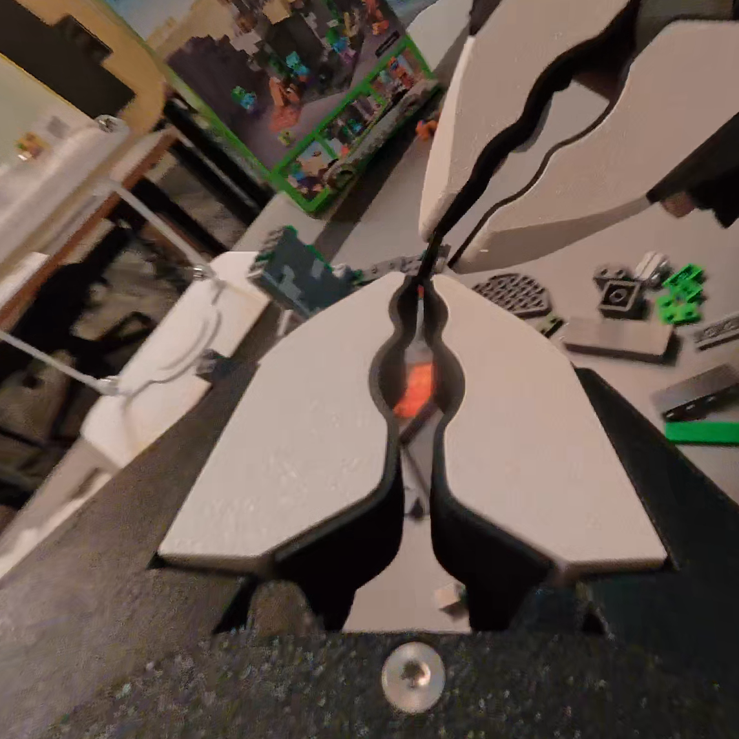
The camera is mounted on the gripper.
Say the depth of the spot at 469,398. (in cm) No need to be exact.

It's roughly 9 cm from the lens.

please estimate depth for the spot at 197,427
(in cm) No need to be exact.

Depth: 9 cm.

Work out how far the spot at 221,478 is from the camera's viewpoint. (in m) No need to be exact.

Depth: 0.08 m.

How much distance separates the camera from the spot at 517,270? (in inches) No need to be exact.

12 in, roughly.

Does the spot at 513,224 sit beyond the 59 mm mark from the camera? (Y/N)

Y.

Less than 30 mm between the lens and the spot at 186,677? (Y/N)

N.

